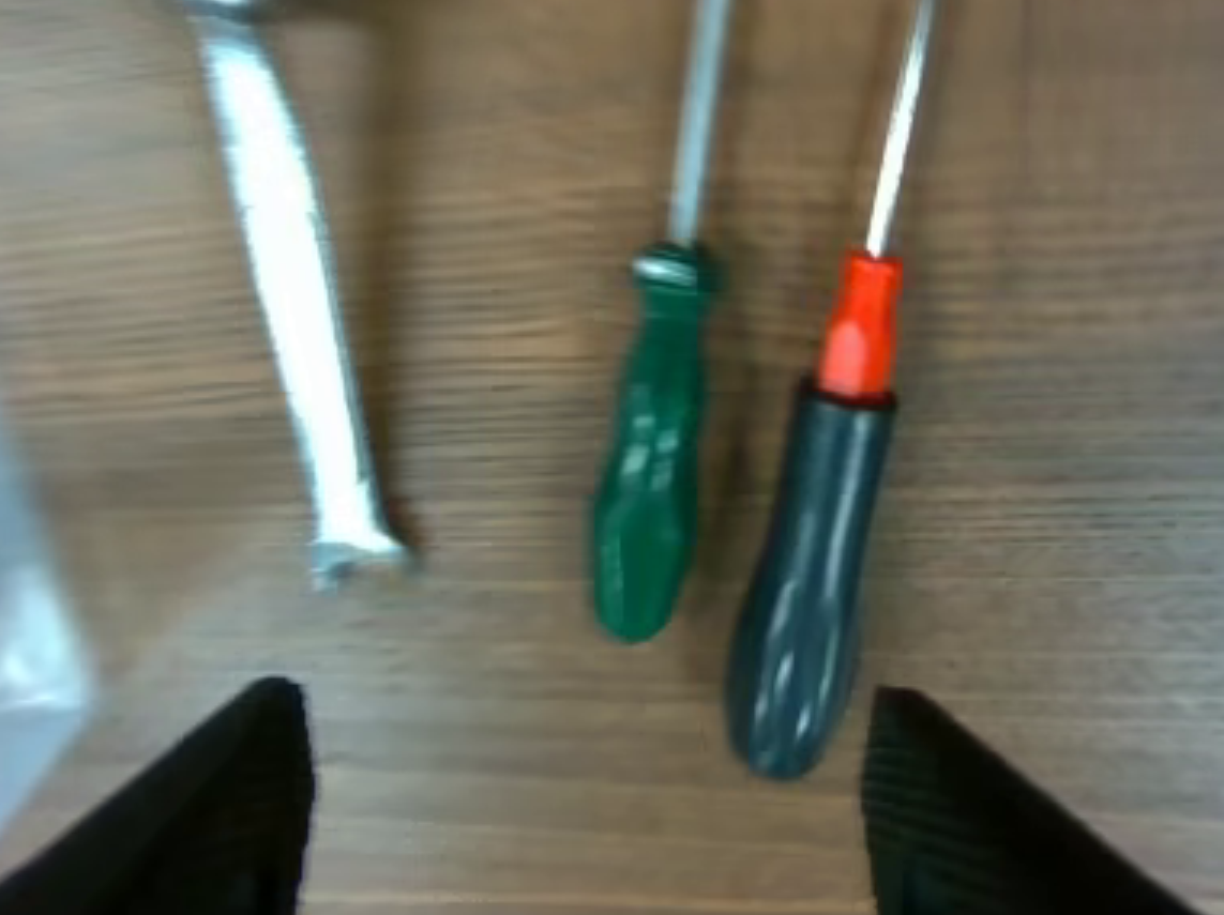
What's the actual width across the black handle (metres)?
Best guess: 0.018 m.
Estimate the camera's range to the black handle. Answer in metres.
About 0.181 m from the camera.
